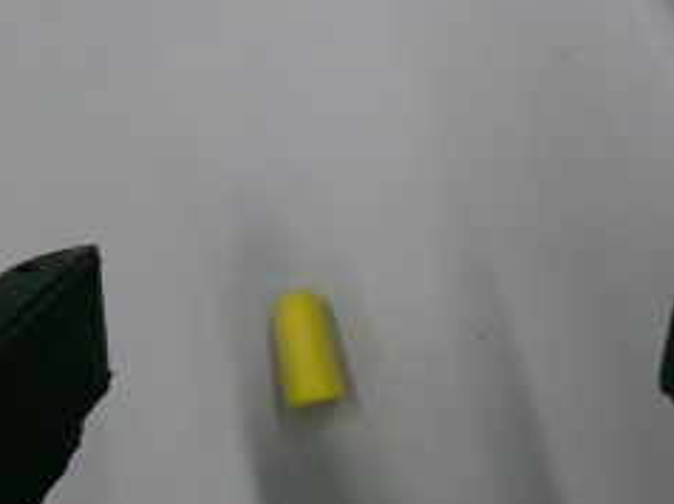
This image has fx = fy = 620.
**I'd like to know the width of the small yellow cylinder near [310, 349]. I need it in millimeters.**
11 millimeters

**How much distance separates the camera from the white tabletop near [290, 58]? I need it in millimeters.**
157 millimeters

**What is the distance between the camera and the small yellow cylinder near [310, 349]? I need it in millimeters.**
126 millimeters

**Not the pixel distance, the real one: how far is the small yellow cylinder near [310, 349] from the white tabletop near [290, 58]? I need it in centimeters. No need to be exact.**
8 centimeters

